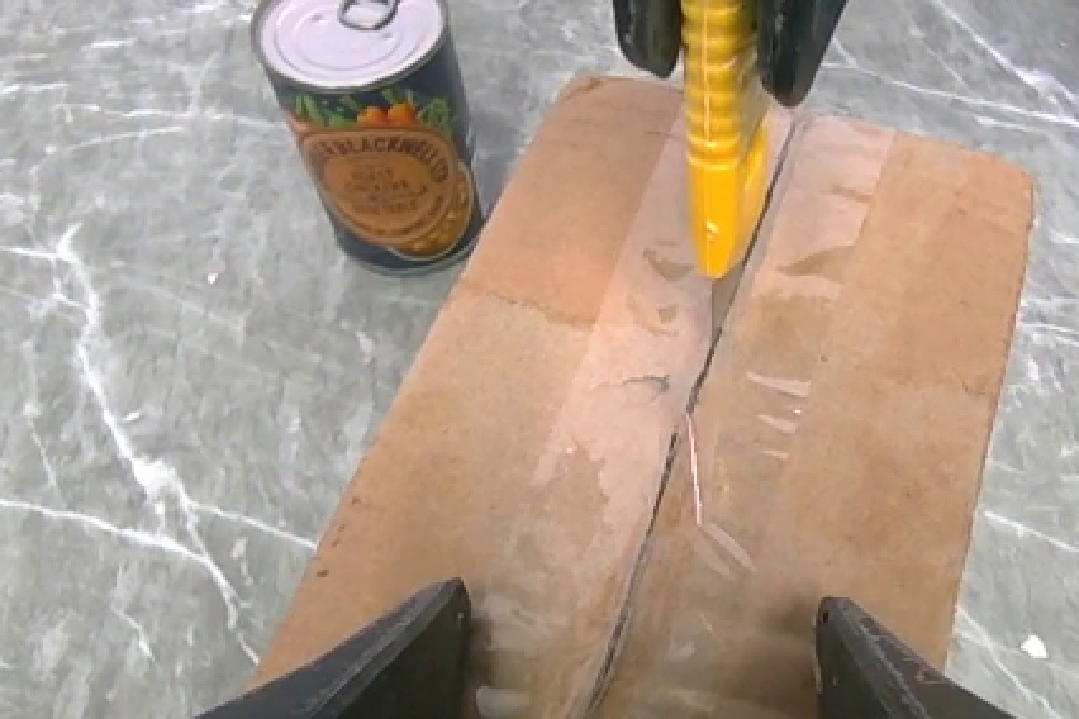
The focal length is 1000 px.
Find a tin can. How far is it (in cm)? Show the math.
Pixel: (353, 34)
Opposite edges: (297, 143), (463, 88)
Size in the image = sqrt((463 - 297)^2 + (143 - 88)^2) = 175 px
Physical size ≈ 6.9 cm
Depth = focal length * physical size / size in the image = 1000 * 6.9 / 175 = 39.4 cm
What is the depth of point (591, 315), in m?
0.178
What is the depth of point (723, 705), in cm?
14.5
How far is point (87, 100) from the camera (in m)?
0.506
